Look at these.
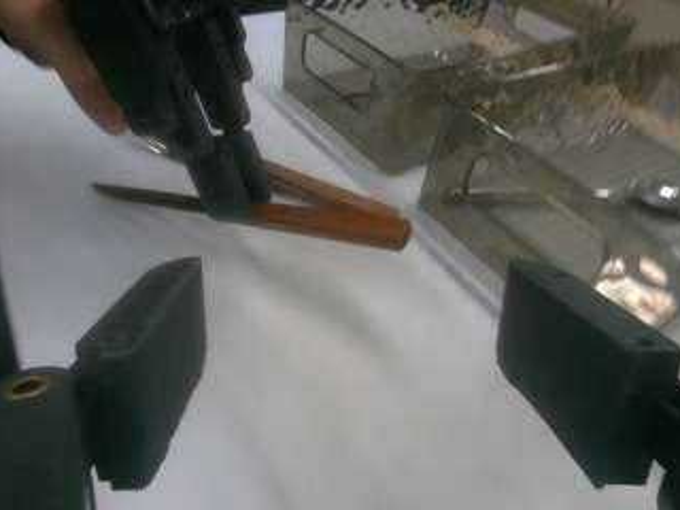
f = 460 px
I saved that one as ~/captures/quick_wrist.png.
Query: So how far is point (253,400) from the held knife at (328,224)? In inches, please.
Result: 4
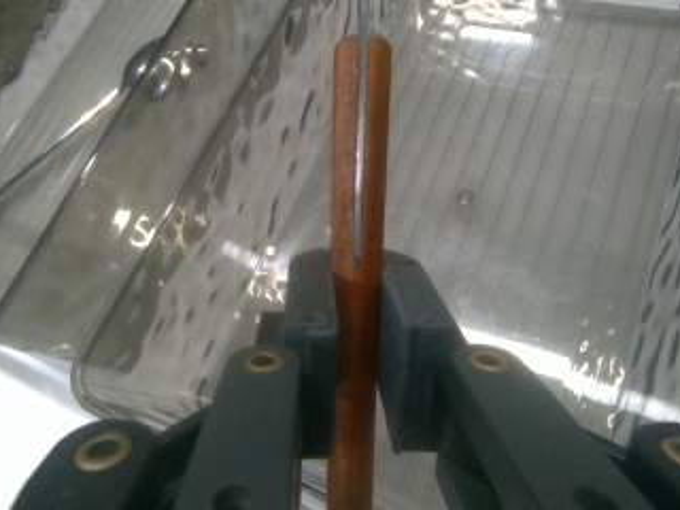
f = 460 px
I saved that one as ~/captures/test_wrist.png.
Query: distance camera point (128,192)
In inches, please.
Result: 7
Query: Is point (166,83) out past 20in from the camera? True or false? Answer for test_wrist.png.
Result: False
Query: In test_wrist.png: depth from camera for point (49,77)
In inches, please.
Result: 11
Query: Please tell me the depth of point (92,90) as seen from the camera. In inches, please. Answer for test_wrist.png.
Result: 11
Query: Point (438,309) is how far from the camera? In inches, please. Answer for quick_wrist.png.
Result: 10
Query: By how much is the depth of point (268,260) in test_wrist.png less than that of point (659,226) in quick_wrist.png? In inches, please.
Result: 5
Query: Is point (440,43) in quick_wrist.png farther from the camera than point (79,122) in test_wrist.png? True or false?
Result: True
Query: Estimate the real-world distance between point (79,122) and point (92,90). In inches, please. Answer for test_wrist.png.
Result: 1
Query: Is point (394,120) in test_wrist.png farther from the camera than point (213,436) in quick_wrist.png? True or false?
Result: True
